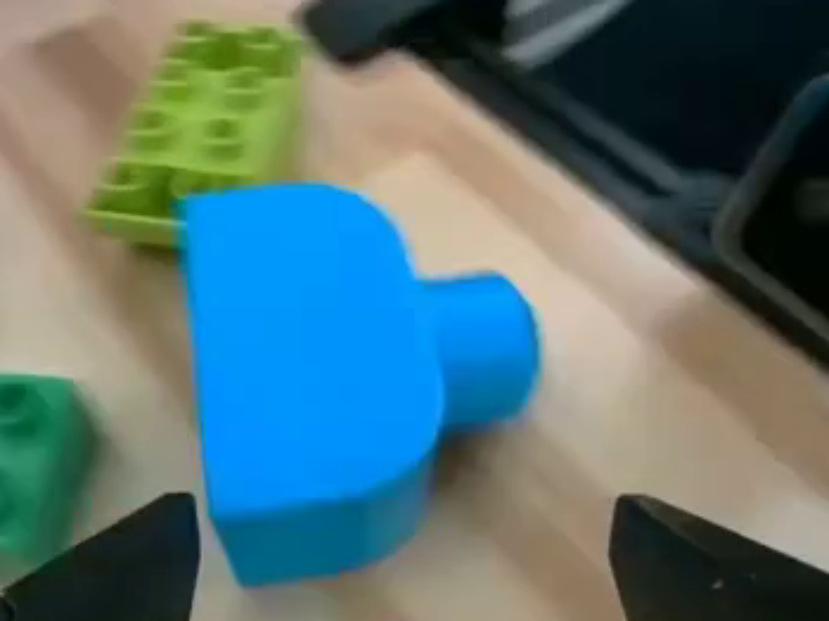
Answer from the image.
**After the wrist spins the camera 180 degrees about its viewing axis, where does the lime brick at pixel (195, 122) appear, right or left?**
right

**Does the lime brick at pixel (195, 122) fall inside the left half of the frame?**
yes

